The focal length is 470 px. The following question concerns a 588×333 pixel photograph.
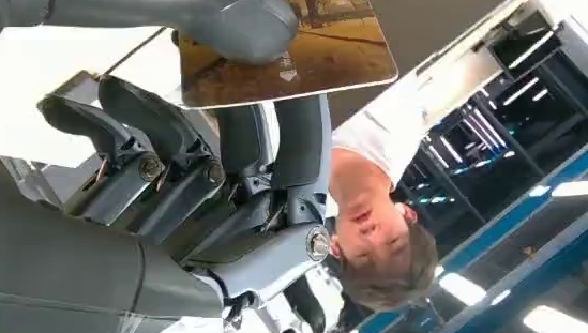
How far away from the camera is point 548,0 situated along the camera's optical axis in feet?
8.927

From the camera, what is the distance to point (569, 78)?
19.464 ft

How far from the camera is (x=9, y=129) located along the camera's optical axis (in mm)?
516

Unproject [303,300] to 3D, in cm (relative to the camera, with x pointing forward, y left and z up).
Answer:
(203.4, -4.1, -57.8)

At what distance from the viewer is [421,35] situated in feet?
1.275

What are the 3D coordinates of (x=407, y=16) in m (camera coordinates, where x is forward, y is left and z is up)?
(0.398, -0.099, 0.131)

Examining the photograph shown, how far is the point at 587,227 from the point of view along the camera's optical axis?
3.653m

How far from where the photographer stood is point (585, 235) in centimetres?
364.7

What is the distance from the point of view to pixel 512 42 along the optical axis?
2882 mm

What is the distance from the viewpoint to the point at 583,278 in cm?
361.9

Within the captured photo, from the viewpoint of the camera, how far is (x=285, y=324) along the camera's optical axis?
1910 millimetres
